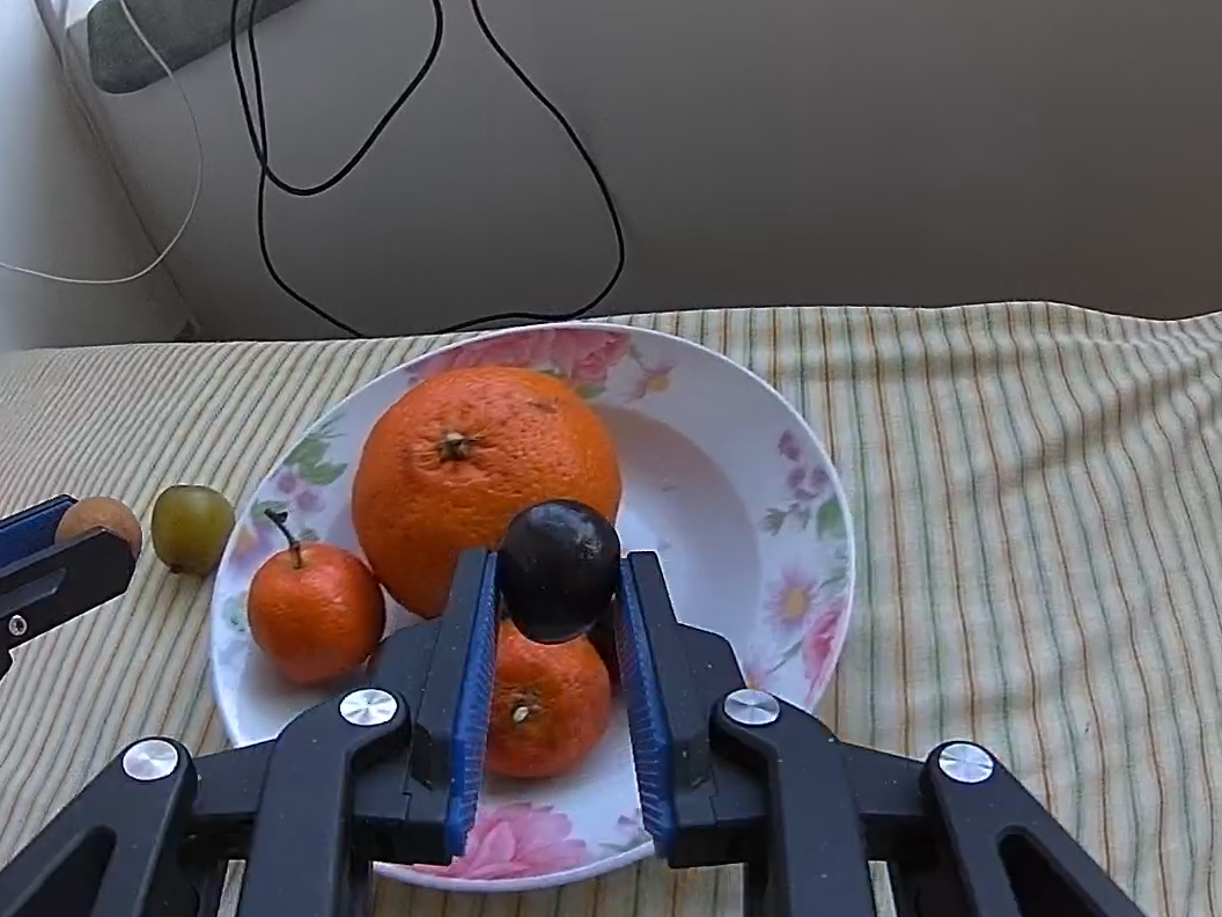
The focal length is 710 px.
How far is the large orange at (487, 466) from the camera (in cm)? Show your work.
Real size: about 6.8 cm
Edges: (357, 537), (592, 411)
Apparent size = sqrt((592 - 357)^2 + (537 - 411)^2) = 267 px
Depth = focal length * real size / apparent size = 710 * 6.8 / 267 = 18.1 cm
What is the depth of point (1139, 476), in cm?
17.4
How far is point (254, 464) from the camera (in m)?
0.27
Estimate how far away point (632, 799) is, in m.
0.13
